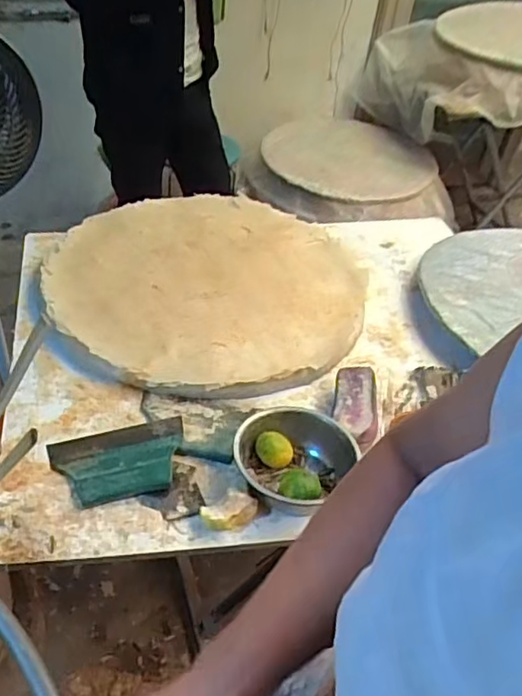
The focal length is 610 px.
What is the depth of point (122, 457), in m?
0.838
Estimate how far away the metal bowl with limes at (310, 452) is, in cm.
83.4
